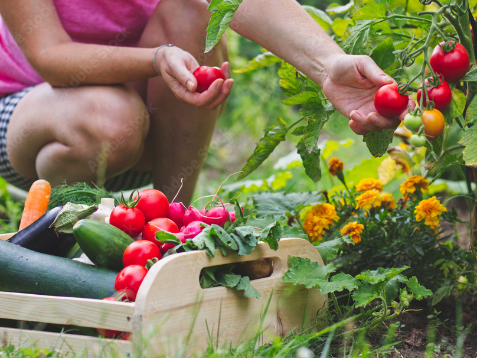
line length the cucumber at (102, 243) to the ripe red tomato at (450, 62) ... 2 feet
